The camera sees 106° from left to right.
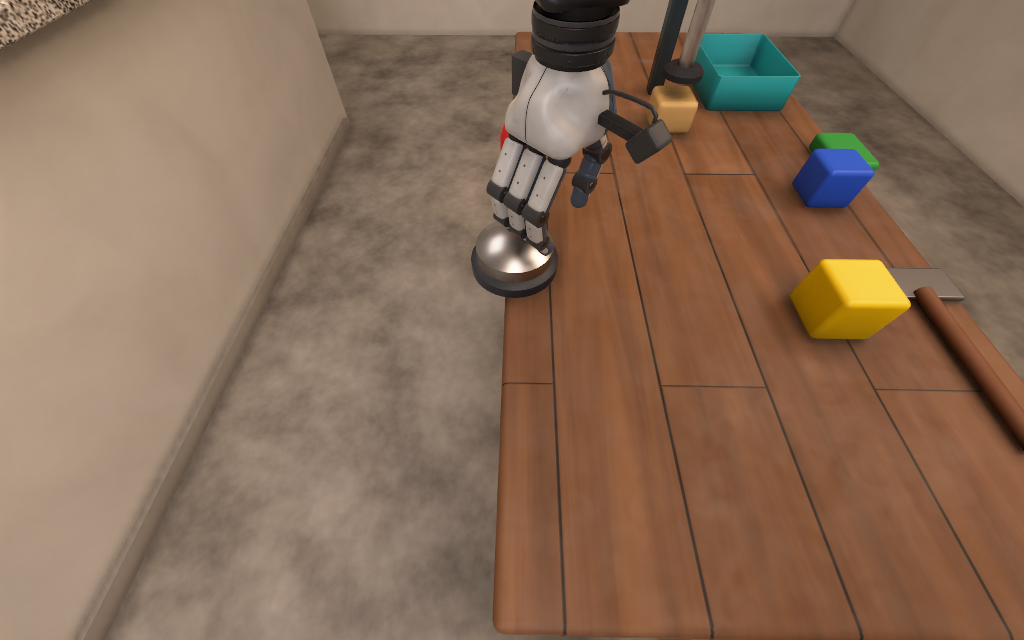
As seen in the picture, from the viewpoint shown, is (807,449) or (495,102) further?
(495,102)

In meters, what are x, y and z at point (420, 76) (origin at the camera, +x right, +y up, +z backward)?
(-0.605, 1.610, -2.586)

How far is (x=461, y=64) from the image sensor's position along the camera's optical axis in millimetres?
2687

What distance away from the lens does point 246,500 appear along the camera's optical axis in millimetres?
1099

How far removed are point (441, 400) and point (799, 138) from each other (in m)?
1.091

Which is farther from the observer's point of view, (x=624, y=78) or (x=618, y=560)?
(x=624, y=78)

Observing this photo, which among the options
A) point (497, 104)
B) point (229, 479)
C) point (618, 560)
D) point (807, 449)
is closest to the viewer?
point (618, 560)

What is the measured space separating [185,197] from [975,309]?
274.7 cm

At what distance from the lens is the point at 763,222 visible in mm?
500

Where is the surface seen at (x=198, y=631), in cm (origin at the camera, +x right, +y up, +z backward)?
(-74.8, -74.3, -93.3)

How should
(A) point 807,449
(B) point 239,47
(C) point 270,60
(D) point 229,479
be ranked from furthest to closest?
(C) point 270,60 > (B) point 239,47 > (D) point 229,479 > (A) point 807,449

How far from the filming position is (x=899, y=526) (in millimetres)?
301

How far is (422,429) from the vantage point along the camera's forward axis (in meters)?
1.215

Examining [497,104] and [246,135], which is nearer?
[246,135]

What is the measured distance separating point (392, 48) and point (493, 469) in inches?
120.38

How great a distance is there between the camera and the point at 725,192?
535 mm

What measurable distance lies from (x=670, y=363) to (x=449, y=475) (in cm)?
92.1

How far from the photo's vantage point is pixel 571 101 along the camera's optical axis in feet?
0.929

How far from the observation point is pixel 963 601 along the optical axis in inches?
10.78

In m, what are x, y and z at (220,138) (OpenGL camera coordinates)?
(-0.957, 0.596, -1.284)

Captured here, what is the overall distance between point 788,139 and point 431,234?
136.1cm

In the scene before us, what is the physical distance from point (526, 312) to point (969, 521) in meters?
0.394

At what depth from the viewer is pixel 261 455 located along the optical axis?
3.840ft
